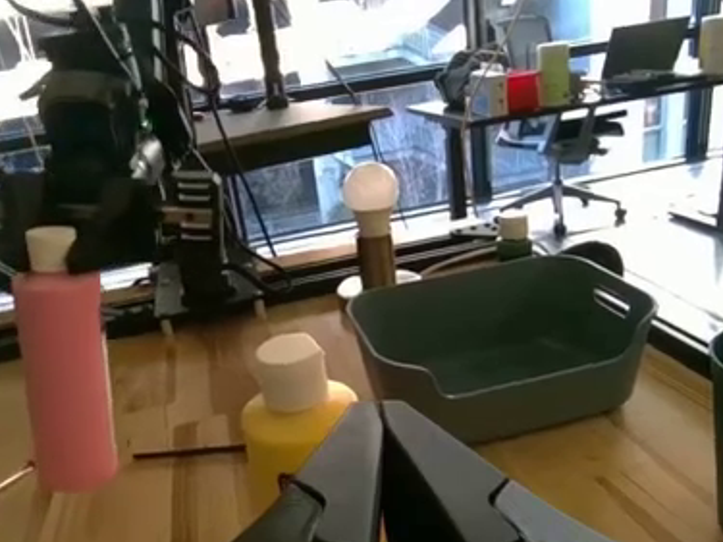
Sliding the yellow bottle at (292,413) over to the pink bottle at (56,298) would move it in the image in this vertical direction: up.
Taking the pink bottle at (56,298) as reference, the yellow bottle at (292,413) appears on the right side in the photo.
